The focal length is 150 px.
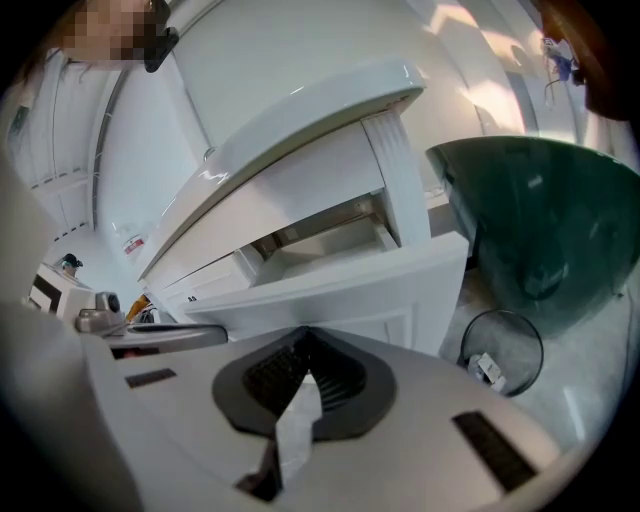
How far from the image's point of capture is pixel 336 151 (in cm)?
16.6

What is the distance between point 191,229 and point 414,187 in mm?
401

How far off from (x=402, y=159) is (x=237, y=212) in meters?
0.252

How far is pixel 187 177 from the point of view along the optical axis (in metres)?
0.648

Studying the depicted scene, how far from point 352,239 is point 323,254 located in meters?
0.074

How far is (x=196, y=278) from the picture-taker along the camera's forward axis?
34.1 cm

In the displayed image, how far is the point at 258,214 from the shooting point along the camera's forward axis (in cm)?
22.4

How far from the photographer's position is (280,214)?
0.219 metres

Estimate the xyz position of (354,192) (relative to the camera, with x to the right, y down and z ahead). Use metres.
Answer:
(0.051, -0.084, 0.187)

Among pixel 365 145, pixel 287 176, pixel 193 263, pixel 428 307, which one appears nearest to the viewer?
pixel 428 307

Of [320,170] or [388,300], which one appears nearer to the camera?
[388,300]

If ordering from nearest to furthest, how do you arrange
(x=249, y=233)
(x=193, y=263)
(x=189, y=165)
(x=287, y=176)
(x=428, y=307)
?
(x=428, y=307) < (x=287, y=176) < (x=249, y=233) < (x=193, y=263) < (x=189, y=165)

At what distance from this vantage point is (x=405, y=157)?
15.1 centimetres

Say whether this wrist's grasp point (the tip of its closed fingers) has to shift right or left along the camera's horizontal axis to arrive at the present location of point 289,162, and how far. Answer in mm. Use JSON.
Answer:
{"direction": "left", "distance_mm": 27}

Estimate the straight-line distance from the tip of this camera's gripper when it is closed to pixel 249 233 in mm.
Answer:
196

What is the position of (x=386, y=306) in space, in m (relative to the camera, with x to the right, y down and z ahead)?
(0.048, 0.034, 0.094)

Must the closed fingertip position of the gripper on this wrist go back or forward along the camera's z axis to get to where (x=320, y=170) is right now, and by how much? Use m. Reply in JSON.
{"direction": "forward", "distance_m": 0.074}

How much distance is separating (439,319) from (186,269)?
50.2cm

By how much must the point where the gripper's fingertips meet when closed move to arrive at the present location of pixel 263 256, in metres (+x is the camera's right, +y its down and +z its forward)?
(-0.117, -0.051, 0.244)

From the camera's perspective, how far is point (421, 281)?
79mm

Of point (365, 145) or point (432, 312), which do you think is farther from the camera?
point (365, 145)

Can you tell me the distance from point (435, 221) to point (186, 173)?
130.4cm

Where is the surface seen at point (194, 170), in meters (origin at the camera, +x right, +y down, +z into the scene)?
(-0.654, -0.463, 0.622)

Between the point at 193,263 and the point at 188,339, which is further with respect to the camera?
the point at 193,263

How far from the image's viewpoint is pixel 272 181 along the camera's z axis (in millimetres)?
196

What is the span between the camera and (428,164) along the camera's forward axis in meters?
0.576

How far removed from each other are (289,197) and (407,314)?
0.640ft
